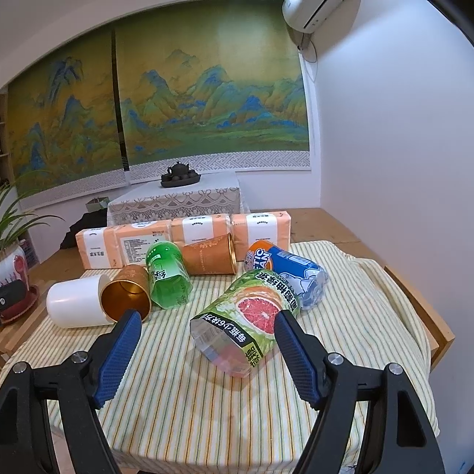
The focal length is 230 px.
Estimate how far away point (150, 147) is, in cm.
163.8
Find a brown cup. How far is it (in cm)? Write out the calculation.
Location: (212, 255)
Opposite edges: (205, 240), (213, 274)
Size in pixels = sqrt((213 - 205)**2 + (274 - 240)**2) = 35 px
Real size ~ 5.9 cm
Depth = focal length * real size / size in pixels = 230 * 5.9 / 35 = 38.8 cm
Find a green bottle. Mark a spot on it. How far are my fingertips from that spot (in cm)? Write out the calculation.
Where the fingertips would meet: at (208, 314), depth ~ 12.9 cm
Green bottle: at (170, 287), depth ~ 31.6 cm
Ahead = object depth - fingertip depth = 31.6 - 12.9 = 18.7 cm
Right of the fingertips ~ -5.3 cm
Down from the fingertips ~ 1.3 cm
Total distance = sqrt(ahead**2 + right**2 + down**2) = sqrt(18.7**2 + (-5.3)**2 + 1.3**2) = 19.5 cm
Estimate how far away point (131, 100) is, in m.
1.446
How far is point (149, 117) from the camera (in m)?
1.520
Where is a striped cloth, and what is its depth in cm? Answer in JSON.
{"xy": [176, 415], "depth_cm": 17.8}
